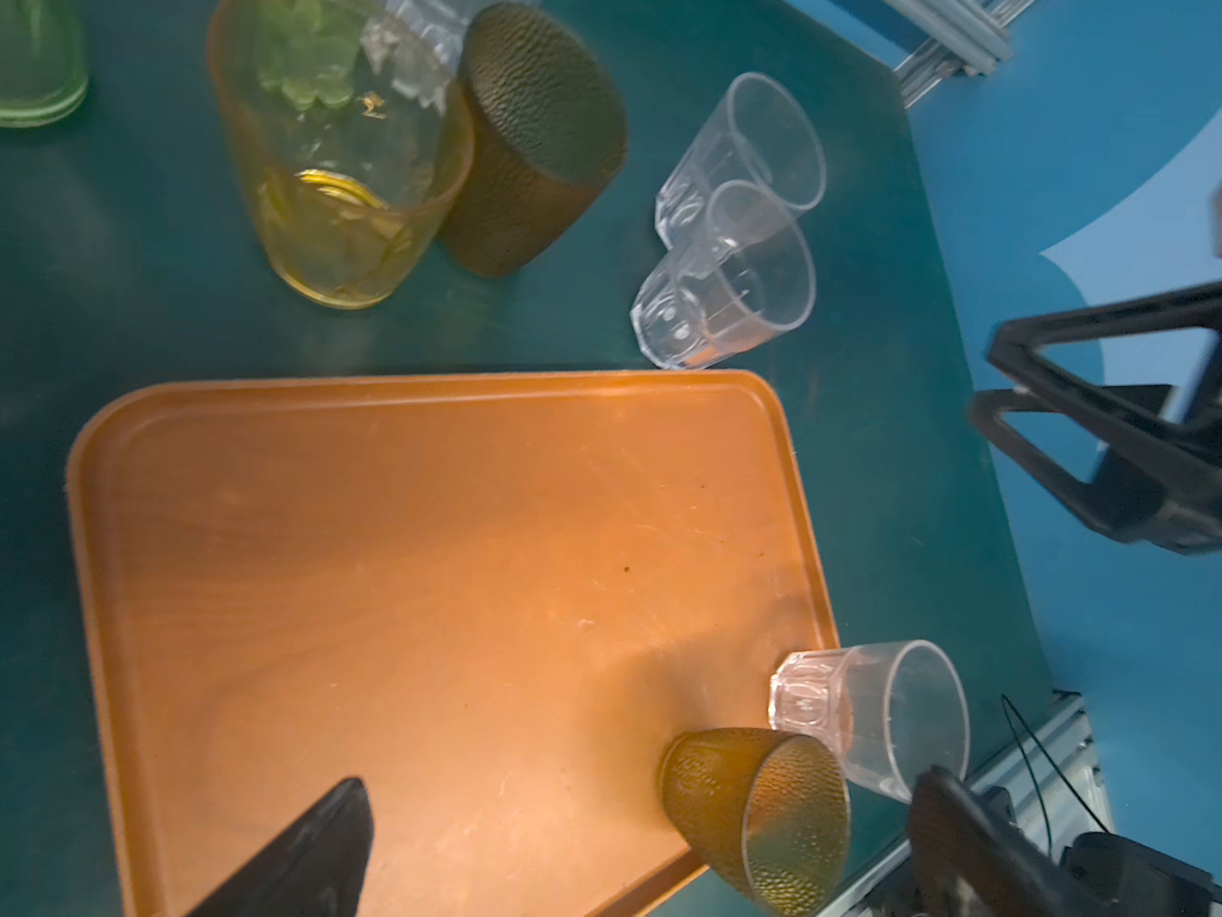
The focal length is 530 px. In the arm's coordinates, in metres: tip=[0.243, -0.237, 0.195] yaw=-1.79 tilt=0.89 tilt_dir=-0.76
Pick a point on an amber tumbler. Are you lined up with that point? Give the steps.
Amber tumbler: pixel (552, 132)
Where the gripper would land if lowered vertically: (415, 705)
Offset right in the image ≈ 0.012 m
Offset up in the image ≈ 0.218 m
Image right, in the arm's axes = (cos(yaw), sin(yaw)) = (cos(-1.79), sin(-1.79)) = (-0.217, -0.976)
Image up, in the arm's axes = (-sin(yaw), cos(yaw)) = (0.976, -0.217)
Move = offset right × image right + offset up × image up = 0.012 × (-0.217, -0.976) + 0.218 × (0.976, -0.217) = (0.210, -0.059) m
Goal = tip + move = (0.243, -0.237) + (0.210, -0.059) = (0.453, -0.296) m
Distance to move = √(0.210² + (-0.059)²) = 0.218 m
Lined up (within 0.02 m)? 0.218 ≥ 0.02, so no
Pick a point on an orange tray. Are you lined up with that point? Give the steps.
Orange tray: pixel (441, 587)
Where the gripper would land if lowered vertically: (415, 705)
Offset right in the image ≈ 0.006 m
Offset up in the image ≈ 0.050 m
Image right, in the arm's axes = (cos(yaw), sin(yaw)) = (cos(-1.79), sin(-1.79)) = (-0.217, -0.976)
Image up, in the arm's axes = (-sin(yaw), cos(yaw)) = (0.976, -0.217)
Move = offset right × image right + offset up × image up = 0.006 × (-0.217, -0.976) + 0.050 × (0.976, -0.217) = (0.047, -0.017) m
Goal = tip + move = (0.243, -0.237) + (0.047, -0.017) = (0.290, -0.254) m
Distance to move = √(0.047² + (-0.017)²) = 0.050 m
Lined up (within 0.02 m)? 0.050 ≥ 0.02, so no
